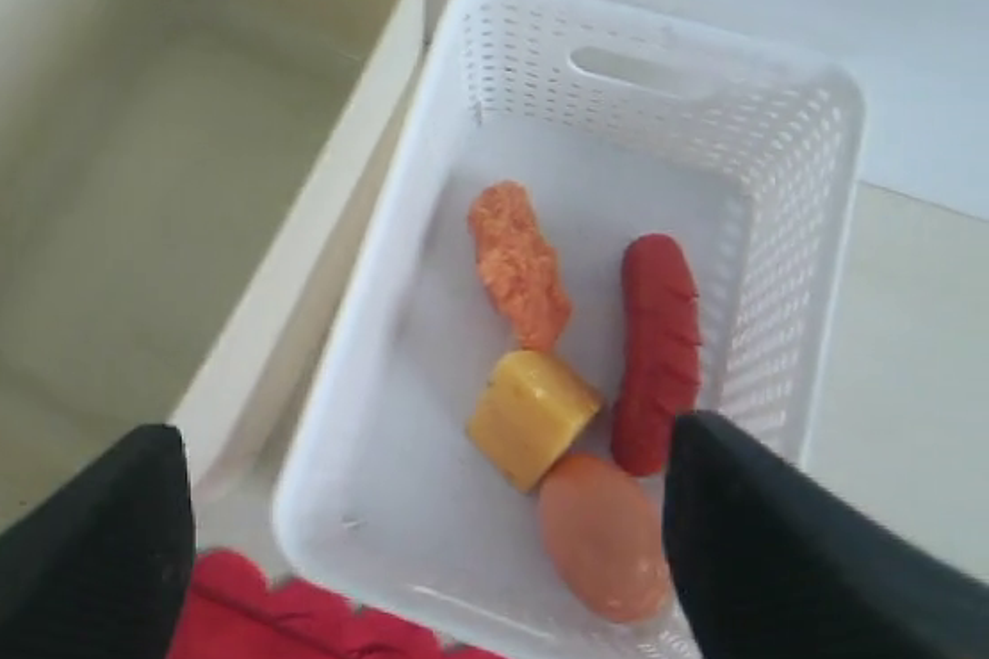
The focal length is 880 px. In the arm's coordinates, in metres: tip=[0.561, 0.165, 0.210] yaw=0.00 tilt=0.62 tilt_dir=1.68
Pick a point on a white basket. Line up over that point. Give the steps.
White basket: at (423, 442)
Where the gripper would land: (450, 476)
Gap right in the image ≈ -0.011 m
Gap up in the image ≈ 0.013 m
Image right, in the arm's axes = (cos(yaw), sin(yaw)) = (cos(0.00), sin(0.00)) = (1.000, 0.000)
Image up, in the arm's axes = (-sin(yaw), cos(yaw)) = (0.000, 1.000)
Move = gap right · image right + gap up · image up = -0.011 · (1.000, 0.000) + 0.013 · (0.000, 1.000) = (-0.011, 0.013) m
Goal = tip + move = (0.561, 0.165) + (-0.011, 0.013) = (0.550, 0.178) m
Distance to move = √((-0.011)² + 0.013²) = 0.017 m
Lined up before the move (within 0.02 m)? 0.017 < 0.02, so yes
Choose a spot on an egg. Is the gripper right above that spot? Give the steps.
Egg: at (606, 536)
Where the gripper would land: (450, 476)
Gap right in the image ≈ 0.055 m
Gap up in the image ≈ -0.019 m
Image right, in the arm's axes = (cos(yaw), sin(yaw)) = (cos(0.00), sin(0.00)) = (1.000, 0.000)
Image up, in the arm's axes = (-sin(yaw), cos(yaw)) = (0.000, 1.000)
Move = gap right · image right + gap up · image up = 0.055 · (1.000, 0.000) + (-0.019) · (0.000, 1.000) = (0.055, -0.019) m
Goal = tip + move = (0.561, 0.165) + (0.055, -0.019) = (0.616, 0.146) m
Distance to move = √(0.055² + (-0.019)²) = 0.058 m
Lined up (within 0.02 m)? 0.058 ≥ 0.02, so no
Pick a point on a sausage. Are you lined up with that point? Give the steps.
Sausage: at (660, 346)
Where the gripper would land: (450, 476)
Gap right in the image ≈ 0.080 m
Gap up in the image ≈ 0.050 m
Image right, in the arm's axes = (cos(yaw), sin(yaw)) = (cos(0.00), sin(0.00)) = (1.000, 0.000)
Image up, in the arm's axes = (-sin(yaw), cos(yaw)) = (0.000, 1.000)
Move = gap right · image right + gap up · image up = 0.080 · (1.000, 0.000) + 0.050 · (0.000, 1.000) = (0.080, 0.050) m
Goal = tip + move = (0.561, 0.165) + (0.080, 0.050) = (0.641, 0.215) m
Distance to move = √(0.080² + 0.050²) = 0.094 m
Lined up (within 0.02 m)? 0.094 ≥ 0.02, so no
